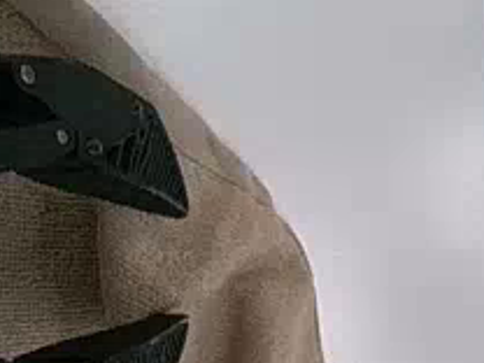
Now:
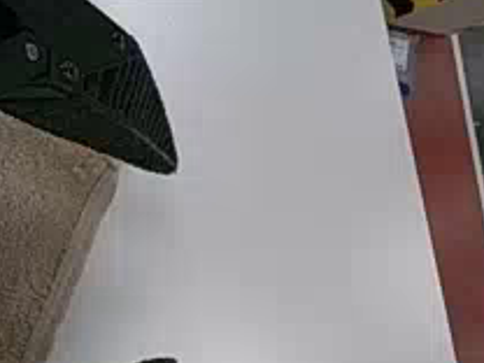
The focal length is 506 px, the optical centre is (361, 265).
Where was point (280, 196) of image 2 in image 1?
[369, 74]
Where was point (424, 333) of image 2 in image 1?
[475, 221]
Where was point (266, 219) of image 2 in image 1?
[355, 94]
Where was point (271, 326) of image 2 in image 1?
[350, 193]
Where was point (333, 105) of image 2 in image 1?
out of view
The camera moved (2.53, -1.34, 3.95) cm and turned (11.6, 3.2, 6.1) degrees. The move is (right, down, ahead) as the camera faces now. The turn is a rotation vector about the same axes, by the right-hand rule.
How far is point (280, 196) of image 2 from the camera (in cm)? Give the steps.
Match in image 1: (369, 74)
Lens distortion: small
Corrected for the turn = (369, 74) rotated by (-11.6, -3.2, -6.1) degrees = (327, 185)
Shift in x = 327 - 280 = 47 px
Pixels from centre = 327 - 361 = -34 px
Depth = (focal length · move right - pixels from centre · move ahead) / shift = (506 · 2.53 - (-34) · 3.95) / 47 = (1280.18 - (-134.3)) / 47 = 1414.48 / 47 = 30.1 cm
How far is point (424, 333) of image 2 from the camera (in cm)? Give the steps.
Match in image 1: (475, 221)
Lens distortion: small
Corrected for the turn = (475, 221) rotated by (-11.6, -3.2, -6.1) degrees = (446, 313)
Shift in x = 446 - 424 = 22 px
Pixels from centre = 446 - 361 = 85 px
Depth = (focal length · move right - pixels from centre · move ahead) / shift = (506 · 2.53 - 85 · 3.95) / 22 = (1280.18 - 335.75) / 22 = 944.43 / 22 = 42.9 cm
